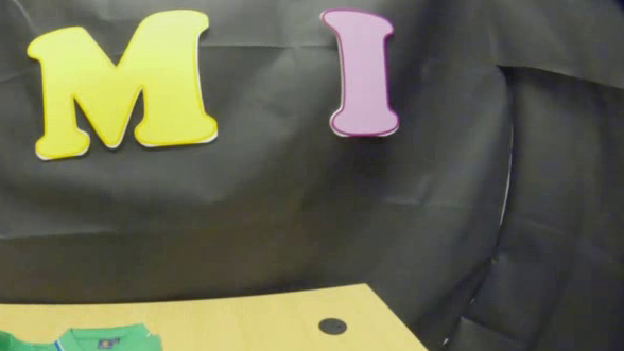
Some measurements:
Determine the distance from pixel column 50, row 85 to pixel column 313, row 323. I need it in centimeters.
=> 68.9 cm
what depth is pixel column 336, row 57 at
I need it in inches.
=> 24.8 in
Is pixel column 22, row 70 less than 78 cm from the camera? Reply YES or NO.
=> YES
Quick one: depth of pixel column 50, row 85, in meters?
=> 0.473 m
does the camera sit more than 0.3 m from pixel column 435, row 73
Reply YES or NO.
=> YES
